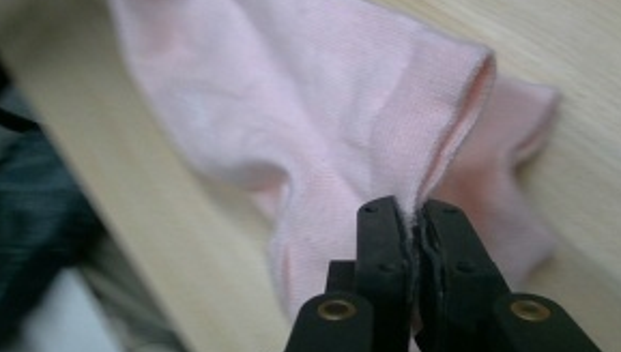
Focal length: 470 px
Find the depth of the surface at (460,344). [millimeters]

The distance from the camera to the surface at (460,344) is 71 mm.

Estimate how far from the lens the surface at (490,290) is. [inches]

The estimated depth of the surface at (490,290) from the camera is 2.8 in.

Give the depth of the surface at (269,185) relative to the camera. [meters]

Seen from the camera, the surface at (269,185) lies at a depth of 0.176 m.

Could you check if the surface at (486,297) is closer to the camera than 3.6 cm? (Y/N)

N

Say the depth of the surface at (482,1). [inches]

From where the picture was taken, the surface at (482,1) is about 6.4 in away.

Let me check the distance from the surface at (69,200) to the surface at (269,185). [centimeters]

From the surface at (69,200) to the surface at (269,185) it is 17.2 cm.

